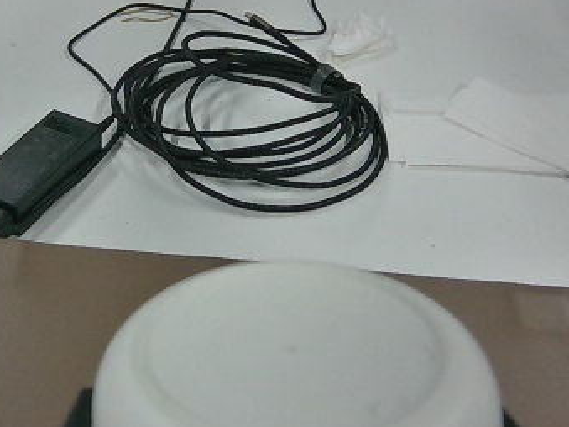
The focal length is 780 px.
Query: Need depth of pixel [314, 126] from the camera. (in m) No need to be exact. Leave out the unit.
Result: 0.65
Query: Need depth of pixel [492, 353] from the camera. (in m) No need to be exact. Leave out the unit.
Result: 0.41
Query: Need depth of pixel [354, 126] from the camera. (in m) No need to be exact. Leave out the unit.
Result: 0.65
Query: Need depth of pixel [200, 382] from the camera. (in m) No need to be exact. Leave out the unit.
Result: 0.11
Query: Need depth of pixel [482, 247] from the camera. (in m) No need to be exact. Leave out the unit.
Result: 0.58
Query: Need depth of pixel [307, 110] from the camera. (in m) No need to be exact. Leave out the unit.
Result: 0.67
